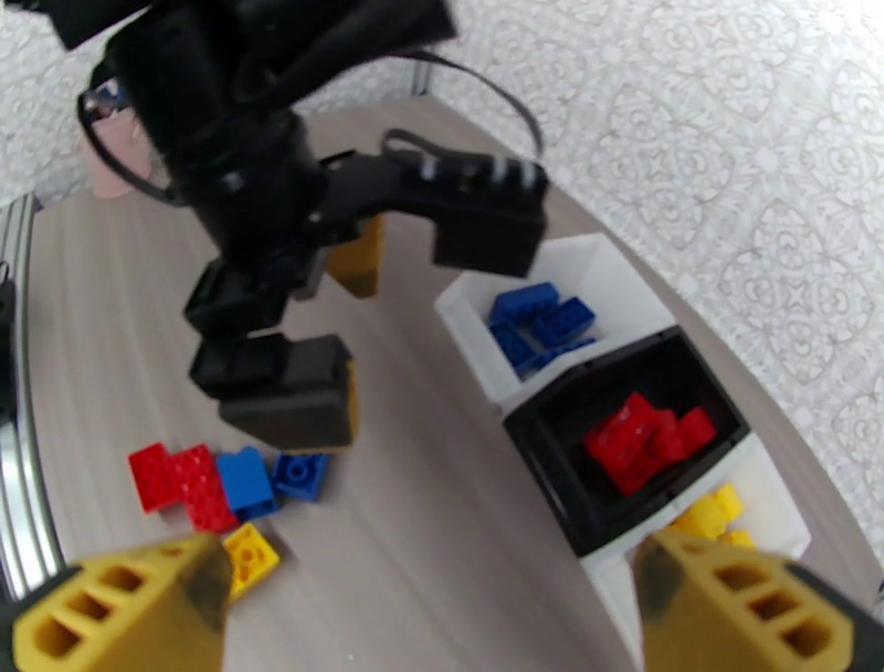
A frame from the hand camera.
The distance separating the yellow lego at (253, 556) from the fingertips is 22.7 cm.
In the gripper's forward direction, the gap from the tips to the small blue brick at (523, 304) measures 32.3 cm.
Measured against the claw, the small blue brick at (523, 304) lies right.
